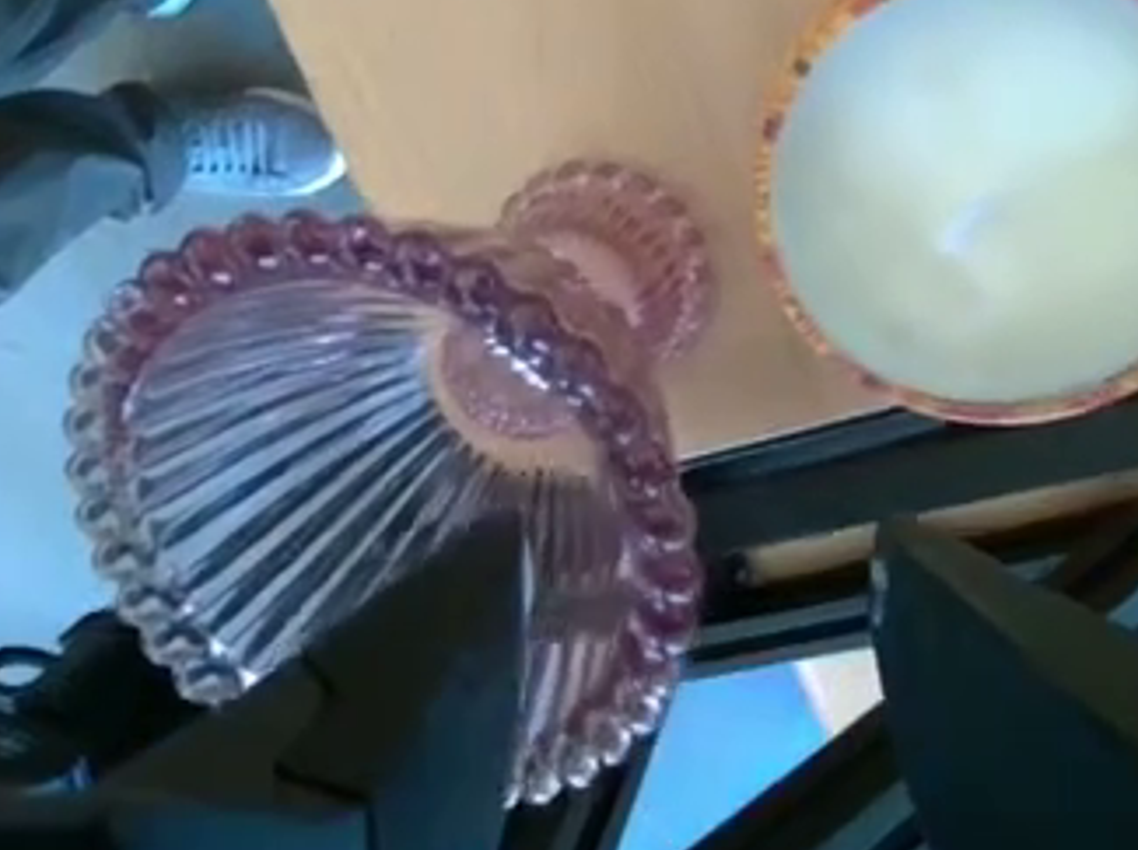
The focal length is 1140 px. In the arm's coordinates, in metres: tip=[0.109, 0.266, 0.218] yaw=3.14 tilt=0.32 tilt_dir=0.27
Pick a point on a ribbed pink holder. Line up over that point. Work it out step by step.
Ribbed pink holder: pixel (407, 480)
Spot straight below the gripper: (713, 567)
Offset right in the image ≈ -0.040 m
Offset up in the image ≈ -0.006 m, after correcting for the viewing angle (in raw pixels, the point is above the landing spot)
Image right, in the arm's axes = (cos(yaw), sin(yaw)) = (cos(3.14), sin(3.14)) = (-1.000, 0.002)
Image up, in the arm's axes = (-sin(yaw), cos(yaw)) = (-0.002, -1.000)
Move = offset right × image right + offset up × image up = -0.040 × (-1.000, 0.002) + (-0.006) × (-0.002, -1.000) = (0.040, 0.006) m
Target = tip + move = (0.109, 0.266) + (0.040, 0.006) = (0.149, 0.272) m
Length of the move = √(0.040² + 0.006²) = 0.040 m
Lined up before the move (within 0.02 m)? 0.040 ≥ 0.02, so no
